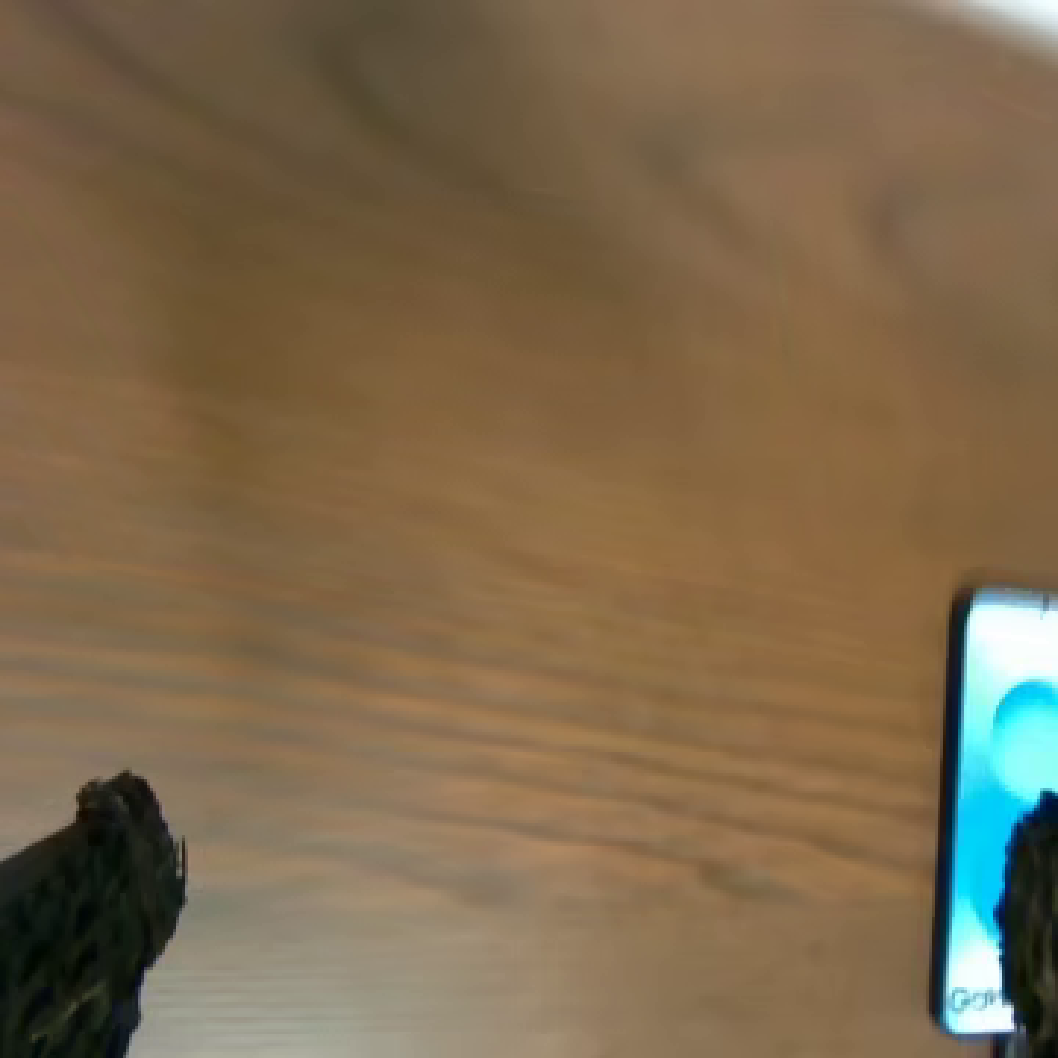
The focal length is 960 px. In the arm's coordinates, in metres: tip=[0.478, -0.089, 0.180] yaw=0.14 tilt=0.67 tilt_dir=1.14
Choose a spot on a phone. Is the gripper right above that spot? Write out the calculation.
Phone: at (1035, 636)
Where the gripper would land: (319, 708)
Offset right in the picture ≈ 0.261 m
Offset up in the picture ≈ 0.021 m
Picture right, in the arm's axes = (cos(yaw), sin(yaw)) = (cos(0.14), sin(0.14)) = (0.990, 0.140)
Picture up, in the arm's axes = (-sin(yaw), cos(yaw)) = (-0.140, 0.990)
Move = offset right × picture right + offset up × picture up = 0.261 × (0.990, 0.140) + 0.021 × (-0.140, 0.990) = (0.255, 0.057) m
Goal = tip + move = (0.478, -0.089) + (0.255, 0.057) = (0.733, -0.032) m
Distance to move = √(0.255² + 0.057²) = 0.261 m
Lined up (within 0.02 m)? 0.261 ≥ 0.02, so no
